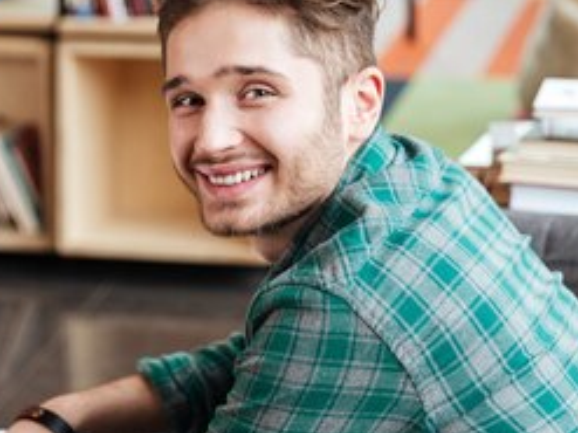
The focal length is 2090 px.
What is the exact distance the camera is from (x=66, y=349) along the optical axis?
167 inches

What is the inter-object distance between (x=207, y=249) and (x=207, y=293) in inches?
4.2

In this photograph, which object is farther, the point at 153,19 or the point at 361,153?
the point at 153,19

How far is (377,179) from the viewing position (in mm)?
1787

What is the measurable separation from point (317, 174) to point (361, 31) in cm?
13

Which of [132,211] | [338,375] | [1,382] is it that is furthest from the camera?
[132,211]

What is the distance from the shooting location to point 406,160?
6.03 ft

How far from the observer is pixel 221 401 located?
2.25 meters

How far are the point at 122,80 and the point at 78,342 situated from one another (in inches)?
31.1

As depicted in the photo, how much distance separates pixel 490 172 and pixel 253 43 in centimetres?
130

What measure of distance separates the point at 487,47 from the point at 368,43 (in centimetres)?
496

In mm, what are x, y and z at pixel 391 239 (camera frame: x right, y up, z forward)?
(84, -19, 1714)

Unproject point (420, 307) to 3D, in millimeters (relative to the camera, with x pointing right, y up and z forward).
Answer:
(105, -73, 1679)

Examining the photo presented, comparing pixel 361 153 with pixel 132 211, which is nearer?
pixel 361 153

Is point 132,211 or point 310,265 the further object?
point 132,211

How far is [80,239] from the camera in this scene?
15.5ft

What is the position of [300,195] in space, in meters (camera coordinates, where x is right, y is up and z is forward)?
(0.01, 0.02, 1.80)

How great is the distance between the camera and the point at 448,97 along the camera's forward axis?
6145 mm

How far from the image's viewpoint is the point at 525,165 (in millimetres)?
2894

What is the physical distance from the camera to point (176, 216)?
4.84m

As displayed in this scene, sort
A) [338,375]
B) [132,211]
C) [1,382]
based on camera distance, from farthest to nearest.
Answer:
[132,211], [1,382], [338,375]

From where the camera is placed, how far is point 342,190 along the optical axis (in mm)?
1786

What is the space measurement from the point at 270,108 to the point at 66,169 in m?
2.93
